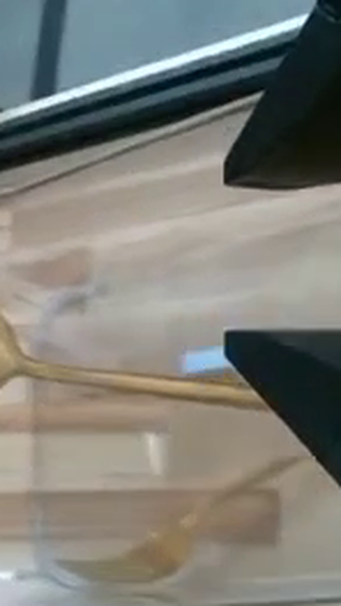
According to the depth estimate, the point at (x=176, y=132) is 15.1 inches from the camera.
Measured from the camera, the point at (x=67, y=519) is 13.6 inches away.
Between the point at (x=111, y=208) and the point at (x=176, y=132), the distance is 2.0 inches.
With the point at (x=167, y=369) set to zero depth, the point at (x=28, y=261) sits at 2.4 inches.
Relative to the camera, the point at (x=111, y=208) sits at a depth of 15.3 inches.
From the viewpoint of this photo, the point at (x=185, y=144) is 14.9 inches away.
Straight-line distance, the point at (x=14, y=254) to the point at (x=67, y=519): 5.9 inches.
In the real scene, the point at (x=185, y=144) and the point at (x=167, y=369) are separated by 4.6 inches, point to point.
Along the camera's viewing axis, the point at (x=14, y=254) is 16.2 inches out.
